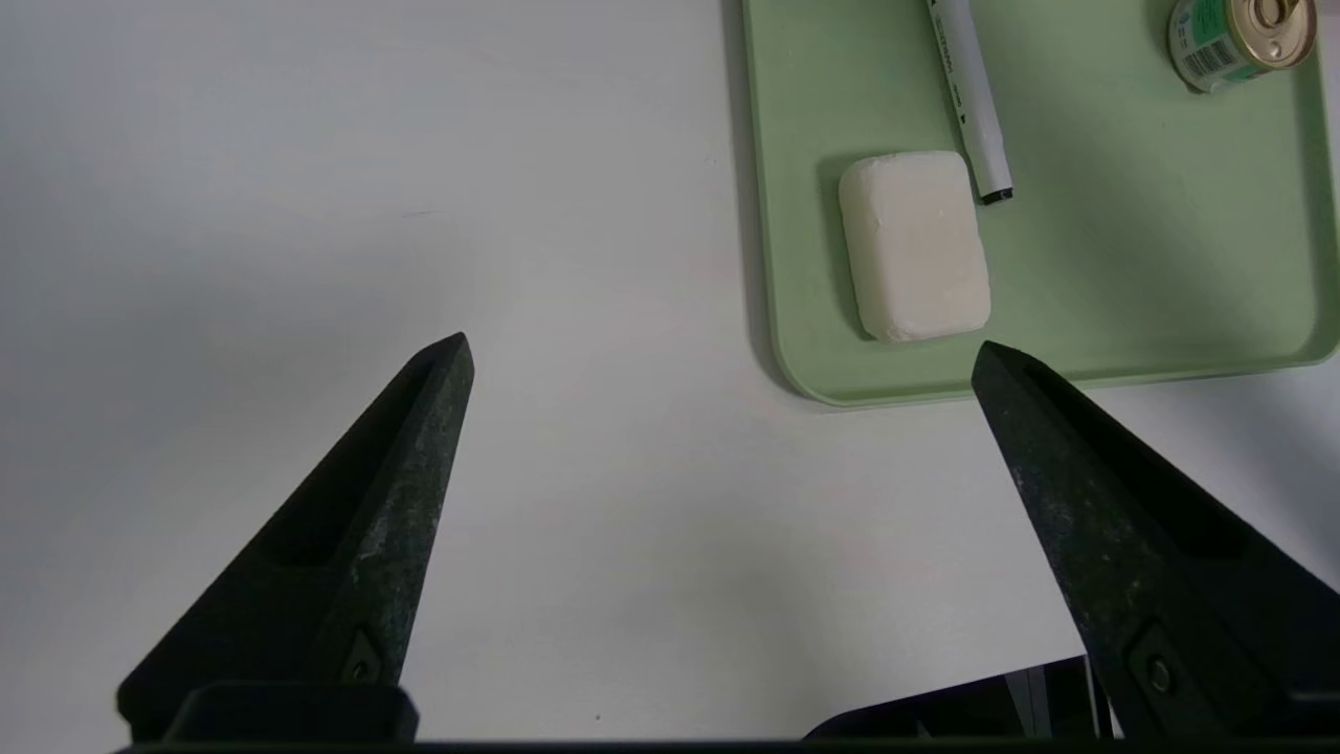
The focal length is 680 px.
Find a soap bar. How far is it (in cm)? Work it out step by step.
Pixel: (905, 192)
Endpoints: (898, 154), (931, 337)
Apparent size = sqrt((931 - 898)^2 + (337 - 154)^2) = 186 px
Real size: about 8.4 cm
Distance from the camera = focal length * real size / apparent size = 680 * 8.4 / 186 = 30.7 cm
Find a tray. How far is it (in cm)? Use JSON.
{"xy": [1160, 234], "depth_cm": 38.1}
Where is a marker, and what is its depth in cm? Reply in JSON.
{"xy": [992, 184], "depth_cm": 33.5}
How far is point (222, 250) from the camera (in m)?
0.253
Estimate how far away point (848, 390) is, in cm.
32.0
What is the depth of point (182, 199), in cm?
25.0
